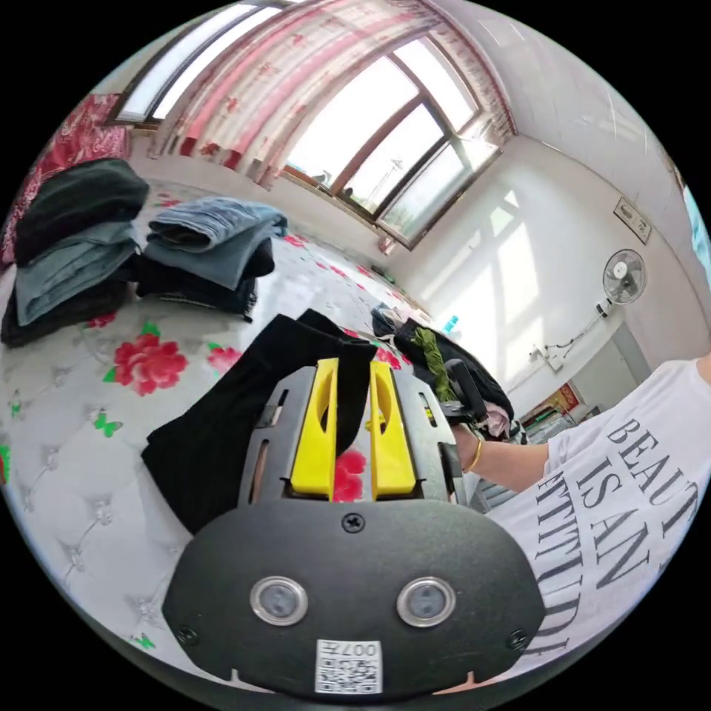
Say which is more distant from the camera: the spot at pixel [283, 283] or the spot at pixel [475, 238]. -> the spot at pixel [475, 238]
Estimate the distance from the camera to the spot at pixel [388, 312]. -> about 1.26m
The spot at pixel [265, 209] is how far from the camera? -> about 0.45m
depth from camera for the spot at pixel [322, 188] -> about 1.61m
